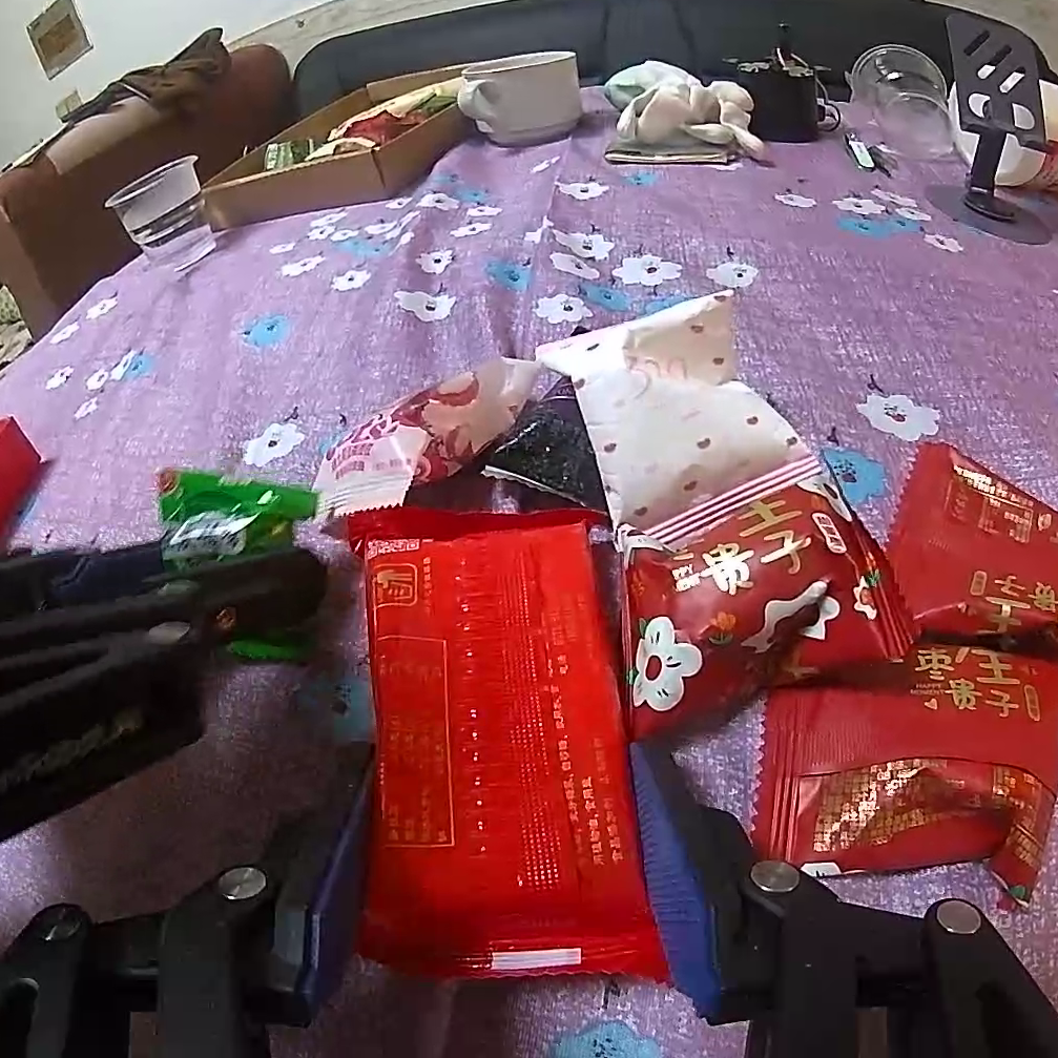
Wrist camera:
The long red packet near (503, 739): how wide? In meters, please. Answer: About 0.046 m across.
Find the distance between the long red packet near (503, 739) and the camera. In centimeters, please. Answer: Roughly 11.4 cm.
